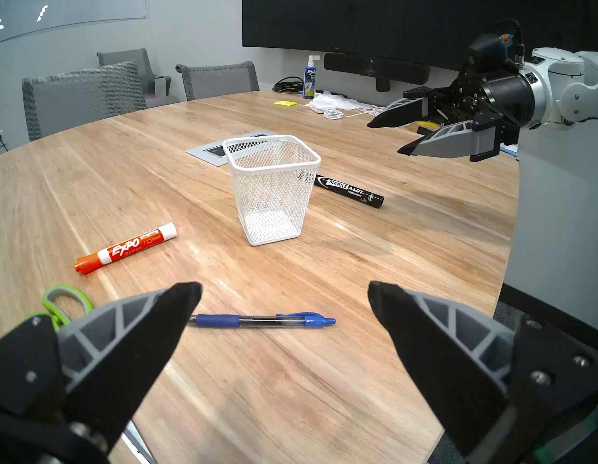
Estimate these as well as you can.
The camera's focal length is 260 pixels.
Comparing the pen at [261, 321] with the spot at [274, 22], the object at greater depth is the spot at [274, 22].
The picture puts the spot at [210, 372] at a depth of 0.20 m.
Judging by eye, the spot at [109, 209] is 0.36 m from the camera.
From where the picture was taken, the spot at [56, 293] is about 0.23 m away.
In the real scene, the pen at [261, 321] and the spot at [123, 318] are separated by 0.17 m, point to point.
In camera coordinates, the spot at [221, 296] has a depth of 0.26 m.
